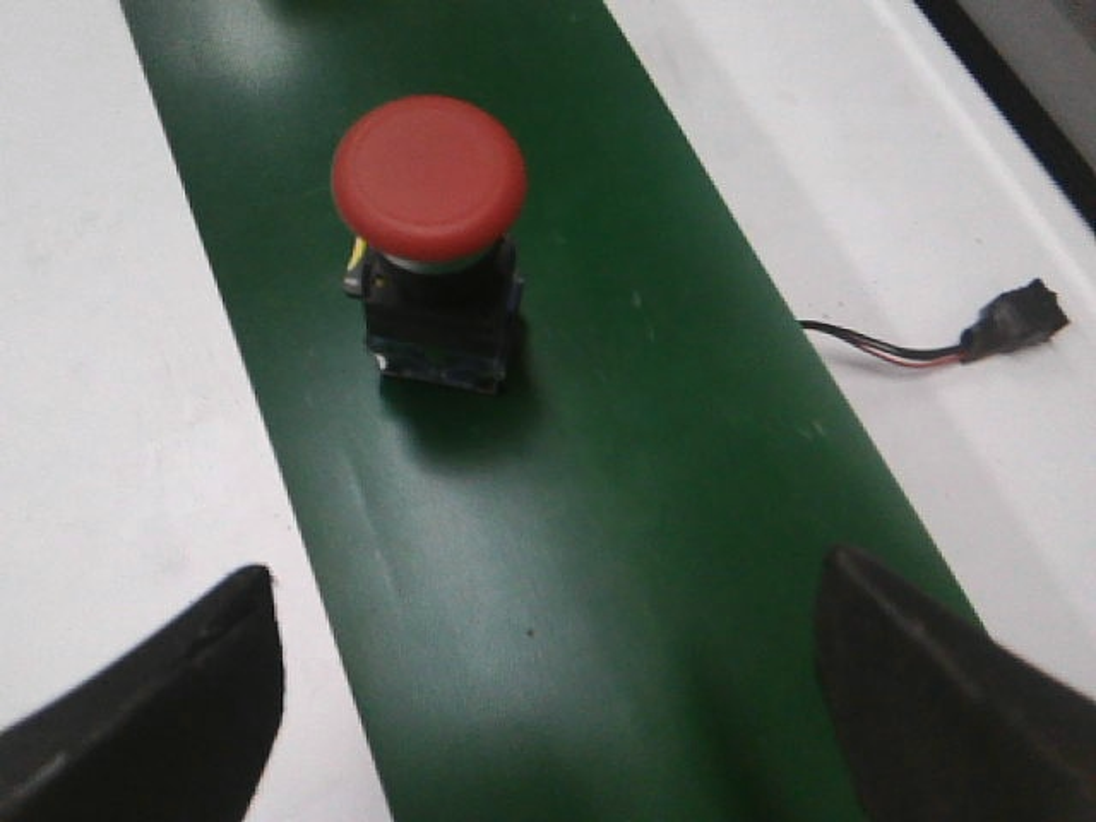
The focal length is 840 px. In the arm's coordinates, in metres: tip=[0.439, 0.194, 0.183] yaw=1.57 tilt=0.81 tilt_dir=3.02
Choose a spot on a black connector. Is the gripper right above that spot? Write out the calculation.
Black connector: pixel (1012, 317)
Where the gripper would land: (518, 690)
Offset right in the image ≈ 0.187 m
Offset up in the image ≈ 0.135 m
Image right, in the arm's axes = (cos(yaw), sin(yaw)) = (cos(1.57), sin(1.57)) = (0.001, 1.000)
Image up, in the arm's axes = (-sin(yaw), cos(yaw)) = (-1.000, 0.001)
Move = offset right × image right + offset up × image up = 0.187 × (0.001, 1.000) + 0.135 × (-1.000, 0.001) = (-0.135, 0.187) m
Target = tip + move = (0.439, 0.194) + (-0.135, 0.187) = (0.304, 0.381) m
Distance to move = √((-0.135)² + 0.187²) = 0.231 m
Lined up (within 0.02 m)? 0.231 ≥ 0.02, so no
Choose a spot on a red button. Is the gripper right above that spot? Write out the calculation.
Red button: pixel (428, 206)
Where the gripper would land: (518, 690)
Offset right in the image ≈ -0.022 m
Offset up in the image ≈ 0.076 m
Image right, in the arm's axes = (cos(yaw), sin(yaw)) = (cos(1.57), sin(1.57)) = (0.001, 1.000)
Image up, in the arm's axes = (-sin(yaw), cos(yaw)) = (-1.000, 0.001)
Move = offset right × image right + offset up × image up = -0.022 × (0.001, 1.000) + 0.076 × (-1.000, 0.001) = (-0.076, -0.022) m
Target = tip + move = (0.439, 0.194) + (-0.076, -0.022) = (0.363, 0.172) m
Distance to move = √((-0.076)² + (-0.022)²) = 0.079 m
Lined up (within 0.02 m)? 0.079 ≥ 0.02, so no
